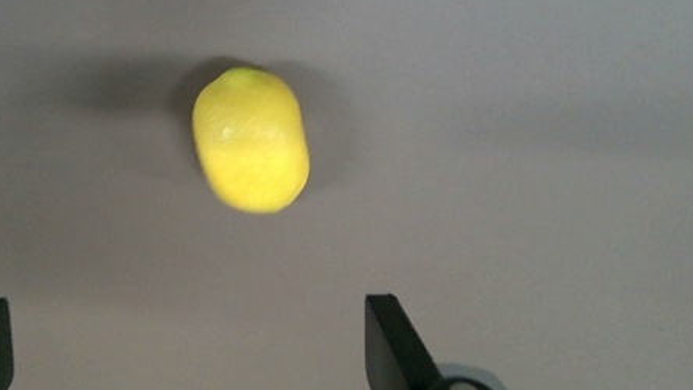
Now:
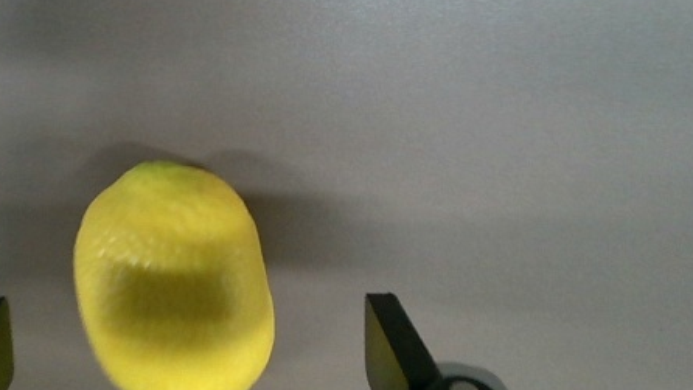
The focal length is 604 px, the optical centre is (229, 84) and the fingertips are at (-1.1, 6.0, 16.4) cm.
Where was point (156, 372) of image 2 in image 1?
[244, 184]
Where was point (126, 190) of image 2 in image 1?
[225, 83]
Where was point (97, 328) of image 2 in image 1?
[210, 160]
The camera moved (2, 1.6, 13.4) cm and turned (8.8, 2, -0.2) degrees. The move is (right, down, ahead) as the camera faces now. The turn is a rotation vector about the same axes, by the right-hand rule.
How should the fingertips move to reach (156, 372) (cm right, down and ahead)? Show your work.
Same point in image 1: (244, 184)
Lens distortion: small
Without the rotation = (244, 184) rotated by (-8.8, -2, 0.2) degrees = (223, 283)
Disparity in y = 283 - 372 = -89 px
Pixels from centre = 283 - 84 = 199 px
Depth = (focal length × move down - pixels from centre × move ahead) / disparity = (604 × 1.6 - 199 × 13.4) / (-89) = (966.4 - 2666.6) / (-89) = -1700.2 / (-89) = 19.1 cm
Right of the camera = (x - centre x) × depth / focal length = (156 - 229) × 19.1 / 604 = -2.3 cm
Down from the camera = (y - centre y) × depth / focal length = (372 - 84) × 19.1 / 604 = 9.1 cm
Offset = (right, down, depth) - fingertips = (-2.3, 9.1, 19.1) - (-1.1, 6.0, 16.4) = (-1.2, 3.1, 2.7) cm
Between the fingers? no
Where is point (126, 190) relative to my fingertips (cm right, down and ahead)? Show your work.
Same point in image 1: (225, 83)
Lens distortion: small
Without the rotation = (225, 83) rotated by (-8.8, -2, 0.2) degrees = (204, 176)
Disparity in x = 204 - 126 = 78 px
Pixels from centre = 204 - 229 = -25 px
Depth = (focal length × move right - pixels from centre × move ahead) / disparity = (604 × 2 - (-25) × 13.4) / 78 = (1208 - (-335)) / 78 = 1543 / 78 = 19.8 cm
Right of the camera = (x - centre x) × depth / focal length = (126 - 229) × 19.8 / 604 = -3.4 cm
Down from the camera = (y - centre y) × depth / focal length = (190 - 84) × 19.8 / 604 = 3.5 cm
Offset = (right, down, depth) - fingertips = (-3.4, 3.5, 19.8) - (-1.1, 6.0, 16.4) = (-2.3, -2.5, 3.4) cm
Between the fingers? no
